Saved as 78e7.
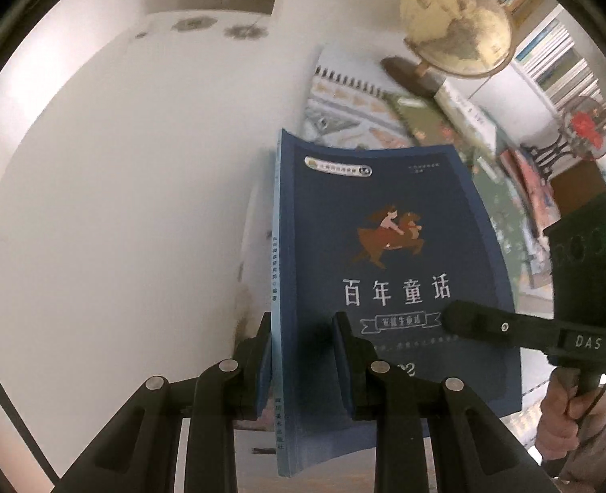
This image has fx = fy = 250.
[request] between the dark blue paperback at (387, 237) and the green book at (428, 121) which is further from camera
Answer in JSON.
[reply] {"estimate": "green book"}
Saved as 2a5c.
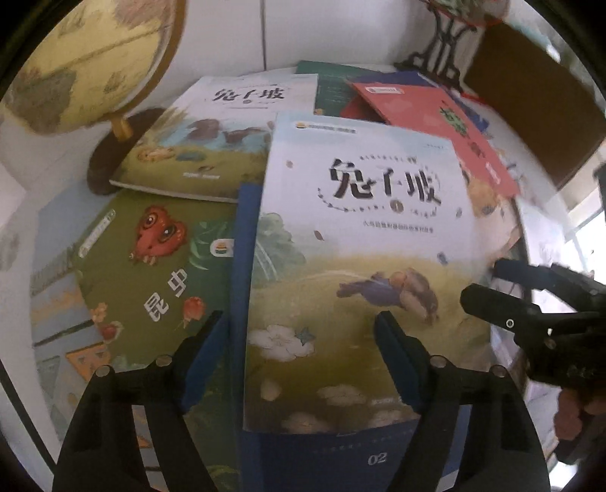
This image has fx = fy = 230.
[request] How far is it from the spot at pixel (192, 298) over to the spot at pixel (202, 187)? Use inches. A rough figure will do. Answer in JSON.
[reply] {"estimate_in": 3}
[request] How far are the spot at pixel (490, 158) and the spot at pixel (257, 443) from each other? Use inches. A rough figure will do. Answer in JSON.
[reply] {"estimate_in": 14}
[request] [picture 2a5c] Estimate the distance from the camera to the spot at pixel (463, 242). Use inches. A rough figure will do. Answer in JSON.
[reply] {"estimate_in": 6}
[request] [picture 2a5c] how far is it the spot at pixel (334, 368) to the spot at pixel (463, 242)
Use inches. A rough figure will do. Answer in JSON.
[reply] {"estimate_in": 5}
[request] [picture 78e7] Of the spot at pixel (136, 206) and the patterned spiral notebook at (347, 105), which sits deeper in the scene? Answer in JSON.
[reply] {"estimate": "patterned spiral notebook at (347, 105)"}
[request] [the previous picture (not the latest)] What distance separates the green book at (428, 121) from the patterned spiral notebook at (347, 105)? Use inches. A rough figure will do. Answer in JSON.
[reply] {"estimate_in": 5}
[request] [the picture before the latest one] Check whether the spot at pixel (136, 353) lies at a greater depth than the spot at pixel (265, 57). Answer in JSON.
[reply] {"estimate": false}
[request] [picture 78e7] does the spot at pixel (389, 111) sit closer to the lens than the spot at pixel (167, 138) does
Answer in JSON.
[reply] {"estimate": false}
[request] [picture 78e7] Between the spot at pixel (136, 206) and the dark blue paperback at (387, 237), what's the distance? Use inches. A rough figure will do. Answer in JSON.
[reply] {"estimate_in": 8}
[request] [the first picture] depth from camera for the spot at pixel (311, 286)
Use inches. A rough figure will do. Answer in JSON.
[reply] {"estimate_in": 6}
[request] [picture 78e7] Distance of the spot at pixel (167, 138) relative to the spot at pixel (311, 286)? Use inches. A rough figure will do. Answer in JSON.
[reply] {"estimate_in": 8}
